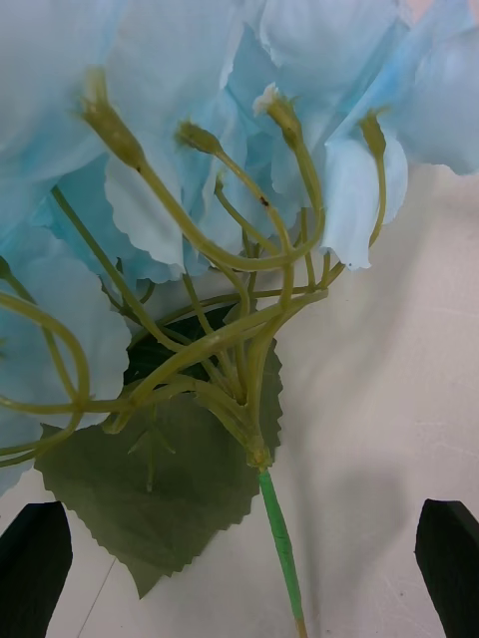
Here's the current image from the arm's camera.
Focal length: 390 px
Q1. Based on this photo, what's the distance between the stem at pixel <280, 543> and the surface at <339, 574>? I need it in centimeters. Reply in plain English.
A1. Roughly 2.1 cm.

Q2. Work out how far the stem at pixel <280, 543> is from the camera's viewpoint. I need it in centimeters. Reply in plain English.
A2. 11.6 cm, roughly.

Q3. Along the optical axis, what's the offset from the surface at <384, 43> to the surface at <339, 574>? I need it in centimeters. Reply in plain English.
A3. By about 4.1 cm.

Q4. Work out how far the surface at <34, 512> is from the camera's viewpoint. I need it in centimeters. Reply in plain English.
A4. I'd estimate 8.9 cm.

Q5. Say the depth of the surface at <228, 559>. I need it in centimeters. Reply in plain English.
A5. Around 12.4 cm.

